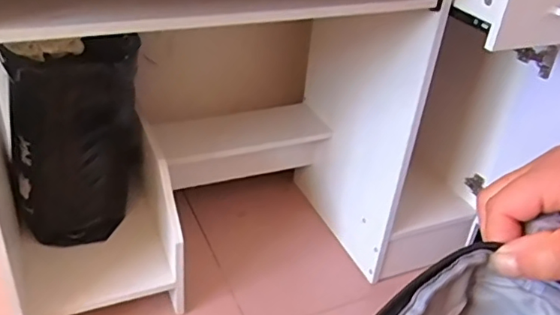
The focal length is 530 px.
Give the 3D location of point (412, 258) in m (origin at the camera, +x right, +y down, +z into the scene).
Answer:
(0.270, 0.206, 1.101)

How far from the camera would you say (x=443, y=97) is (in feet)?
3.55

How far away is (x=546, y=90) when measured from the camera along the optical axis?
0.96 m

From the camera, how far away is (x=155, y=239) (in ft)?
3.58

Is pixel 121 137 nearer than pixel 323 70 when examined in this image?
Yes

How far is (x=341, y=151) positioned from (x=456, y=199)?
0.28 meters

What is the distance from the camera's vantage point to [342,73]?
115.8 centimetres

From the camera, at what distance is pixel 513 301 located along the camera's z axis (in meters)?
0.29

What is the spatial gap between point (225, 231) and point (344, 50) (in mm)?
484

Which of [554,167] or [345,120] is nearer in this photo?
[554,167]

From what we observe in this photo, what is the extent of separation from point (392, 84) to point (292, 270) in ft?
1.55

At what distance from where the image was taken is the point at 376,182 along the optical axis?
1.08 m

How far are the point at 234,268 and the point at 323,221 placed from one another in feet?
0.81

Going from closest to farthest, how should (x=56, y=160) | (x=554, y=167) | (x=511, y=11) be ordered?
(x=554, y=167)
(x=511, y=11)
(x=56, y=160)

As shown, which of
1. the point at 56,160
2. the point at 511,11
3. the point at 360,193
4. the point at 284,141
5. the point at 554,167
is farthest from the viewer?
the point at 284,141

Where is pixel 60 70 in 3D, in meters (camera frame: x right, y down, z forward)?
(-0.363, -0.145, 0.865)

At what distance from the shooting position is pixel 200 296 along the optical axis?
1.08 m

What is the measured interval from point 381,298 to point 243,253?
31.7 cm

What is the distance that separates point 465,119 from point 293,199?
44.0 centimetres

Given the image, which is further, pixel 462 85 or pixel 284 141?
pixel 284 141

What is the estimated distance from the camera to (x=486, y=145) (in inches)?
43.75

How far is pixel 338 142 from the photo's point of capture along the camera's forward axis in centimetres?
117.9

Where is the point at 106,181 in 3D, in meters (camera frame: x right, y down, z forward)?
(-0.338, 0.046, 1.029)
